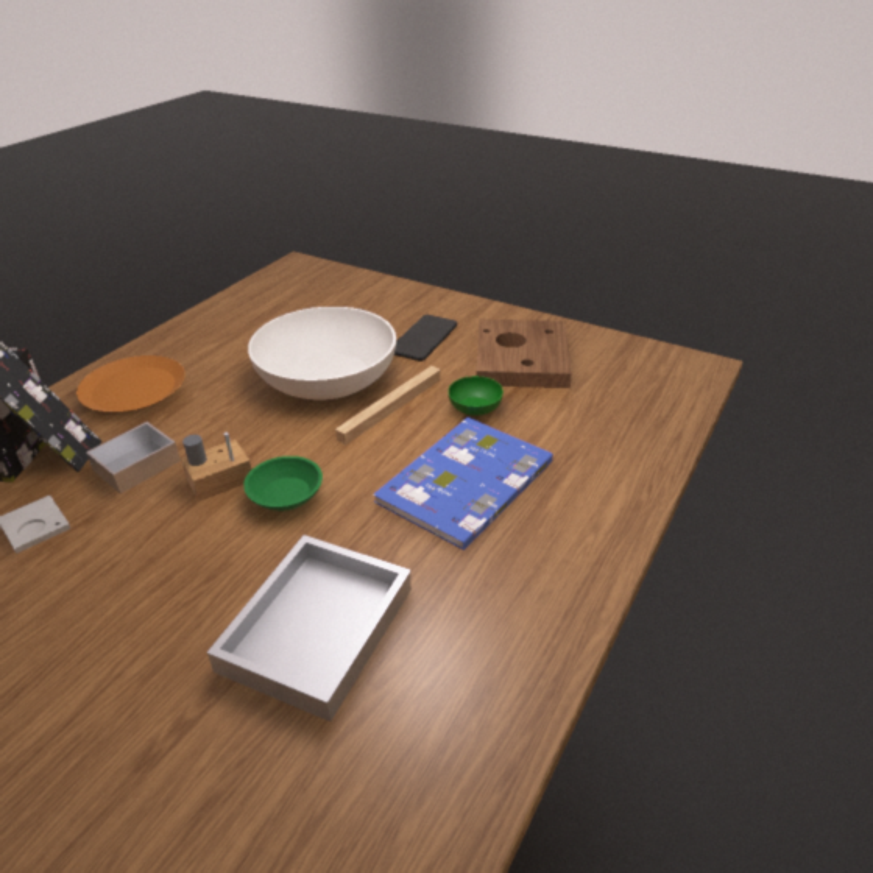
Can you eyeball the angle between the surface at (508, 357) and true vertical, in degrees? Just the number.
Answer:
90
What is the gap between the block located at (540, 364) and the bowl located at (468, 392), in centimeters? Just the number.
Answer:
1.8
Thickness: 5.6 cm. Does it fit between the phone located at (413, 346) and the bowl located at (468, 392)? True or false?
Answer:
True.
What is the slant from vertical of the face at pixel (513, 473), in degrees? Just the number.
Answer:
90
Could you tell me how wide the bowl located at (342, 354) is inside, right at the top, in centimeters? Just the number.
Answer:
22.3
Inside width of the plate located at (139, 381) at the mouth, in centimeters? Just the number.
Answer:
16.2
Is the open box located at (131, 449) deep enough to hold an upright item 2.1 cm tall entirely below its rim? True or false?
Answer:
True.
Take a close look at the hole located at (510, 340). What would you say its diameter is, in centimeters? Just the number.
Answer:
5.2
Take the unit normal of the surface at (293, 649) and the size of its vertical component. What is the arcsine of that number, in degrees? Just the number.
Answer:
90
